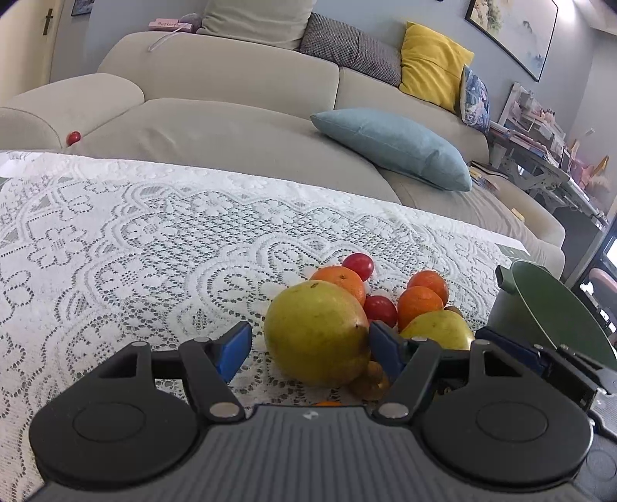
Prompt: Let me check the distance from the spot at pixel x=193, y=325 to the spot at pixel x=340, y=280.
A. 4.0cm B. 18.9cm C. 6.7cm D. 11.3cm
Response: D

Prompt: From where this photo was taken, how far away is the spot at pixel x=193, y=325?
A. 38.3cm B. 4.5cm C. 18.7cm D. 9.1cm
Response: C

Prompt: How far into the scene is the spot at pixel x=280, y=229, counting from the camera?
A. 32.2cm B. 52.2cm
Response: A

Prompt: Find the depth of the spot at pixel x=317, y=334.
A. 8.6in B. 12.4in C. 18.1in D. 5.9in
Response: D

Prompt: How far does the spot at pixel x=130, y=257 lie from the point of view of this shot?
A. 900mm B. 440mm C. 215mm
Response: C

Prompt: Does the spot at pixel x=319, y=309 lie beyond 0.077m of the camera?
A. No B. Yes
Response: B

